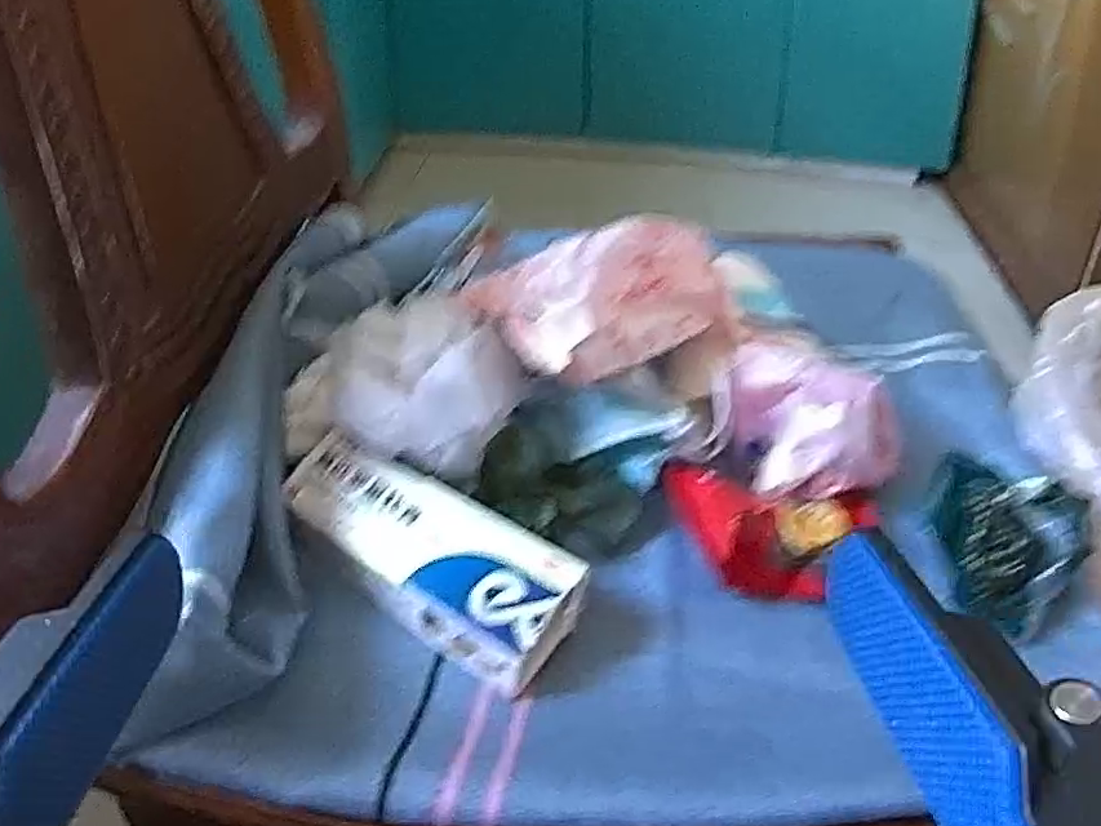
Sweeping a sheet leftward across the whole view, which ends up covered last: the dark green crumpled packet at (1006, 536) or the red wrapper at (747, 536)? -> The red wrapper.
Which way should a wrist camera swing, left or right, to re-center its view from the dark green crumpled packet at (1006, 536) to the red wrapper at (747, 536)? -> Left.
